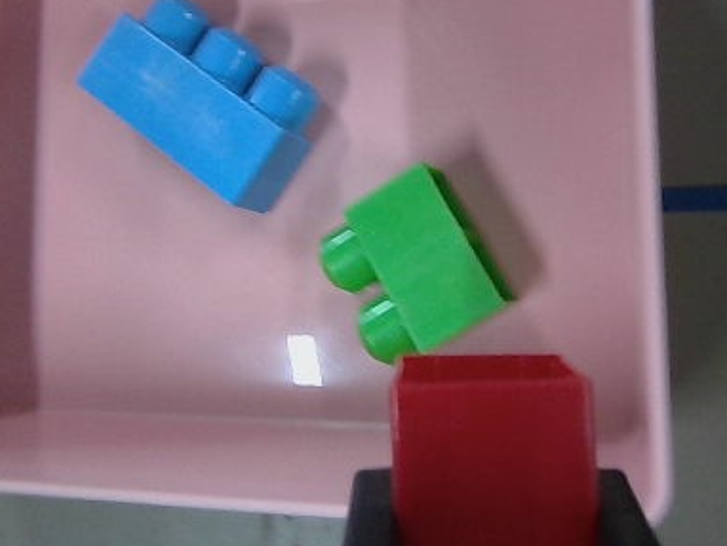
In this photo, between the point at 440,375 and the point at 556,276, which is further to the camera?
the point at 556,276

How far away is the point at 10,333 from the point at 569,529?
35.3 centimetres

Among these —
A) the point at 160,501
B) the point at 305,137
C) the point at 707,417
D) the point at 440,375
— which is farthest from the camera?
the point at 305,137

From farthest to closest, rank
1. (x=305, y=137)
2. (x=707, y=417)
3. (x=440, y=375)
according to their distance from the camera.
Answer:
(x=305, y=137), (x=707, y=417), (x=440, y=375)

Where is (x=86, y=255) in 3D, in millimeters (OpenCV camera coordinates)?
(-128, -8, 421)

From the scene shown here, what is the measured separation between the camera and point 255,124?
0.358 metres

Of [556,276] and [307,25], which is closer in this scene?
[556,276]

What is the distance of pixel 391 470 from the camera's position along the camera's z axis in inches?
6.16

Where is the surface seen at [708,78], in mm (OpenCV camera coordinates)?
(136, -76, 335)

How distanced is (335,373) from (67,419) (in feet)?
0.402

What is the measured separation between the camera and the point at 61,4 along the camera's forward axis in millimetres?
430

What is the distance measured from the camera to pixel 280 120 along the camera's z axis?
14.24 inches

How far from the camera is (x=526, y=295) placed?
35.5 centimetres

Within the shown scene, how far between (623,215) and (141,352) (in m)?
0.220

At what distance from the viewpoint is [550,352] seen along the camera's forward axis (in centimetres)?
35.2

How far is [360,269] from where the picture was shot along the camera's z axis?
348 mm

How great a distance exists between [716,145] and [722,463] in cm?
12.2

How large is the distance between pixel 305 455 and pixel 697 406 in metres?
0.150

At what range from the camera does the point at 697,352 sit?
0.336m

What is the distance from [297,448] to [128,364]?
107 millimetres

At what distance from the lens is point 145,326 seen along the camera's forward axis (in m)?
0.410

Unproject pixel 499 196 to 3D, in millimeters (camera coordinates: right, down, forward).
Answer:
(56, -31, 359)

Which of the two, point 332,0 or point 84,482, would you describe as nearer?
point 84,482
